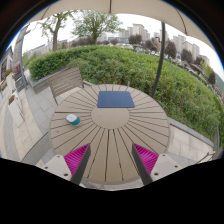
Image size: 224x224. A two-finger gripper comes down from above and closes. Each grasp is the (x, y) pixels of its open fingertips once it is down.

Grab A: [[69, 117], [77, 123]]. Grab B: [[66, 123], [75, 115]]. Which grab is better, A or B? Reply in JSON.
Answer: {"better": "B", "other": "too_narrow"}

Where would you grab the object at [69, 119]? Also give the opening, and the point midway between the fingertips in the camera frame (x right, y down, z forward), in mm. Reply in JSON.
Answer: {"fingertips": [[66, 123], [80, 118]], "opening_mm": 88, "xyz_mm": [-215, 52, 458]}

